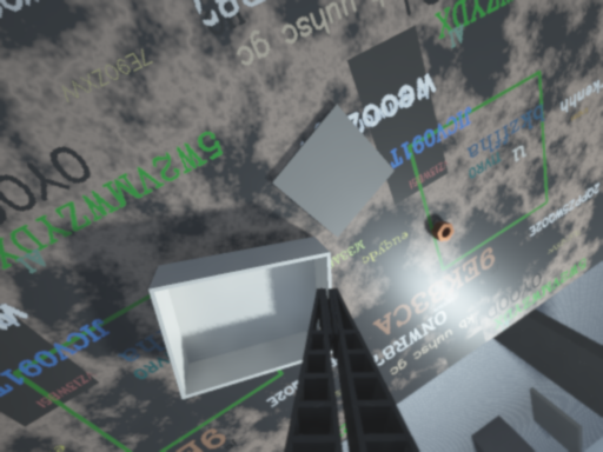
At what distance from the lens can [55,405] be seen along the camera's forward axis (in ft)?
0.770

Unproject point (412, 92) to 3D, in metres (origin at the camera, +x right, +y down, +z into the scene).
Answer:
(0.100, -0.120, 0.243)

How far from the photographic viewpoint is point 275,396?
30.7 cm

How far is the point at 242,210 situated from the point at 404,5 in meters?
0.212

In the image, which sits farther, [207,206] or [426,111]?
[426,111]

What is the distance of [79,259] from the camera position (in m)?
0.205

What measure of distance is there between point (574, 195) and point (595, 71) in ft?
0.480

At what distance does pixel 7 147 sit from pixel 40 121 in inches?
1.04

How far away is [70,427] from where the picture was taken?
245mm

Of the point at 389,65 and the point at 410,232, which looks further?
the point at 410,232

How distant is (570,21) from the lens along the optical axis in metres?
0.270

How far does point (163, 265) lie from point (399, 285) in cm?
24.6

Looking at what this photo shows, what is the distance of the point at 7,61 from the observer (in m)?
0.161

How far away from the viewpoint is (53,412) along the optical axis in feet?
0.774

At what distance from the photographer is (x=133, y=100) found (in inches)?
7.29

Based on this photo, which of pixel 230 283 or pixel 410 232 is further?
pixel 410 232

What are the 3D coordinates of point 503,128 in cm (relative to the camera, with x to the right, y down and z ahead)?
(21.3, -10.3, 28.6)
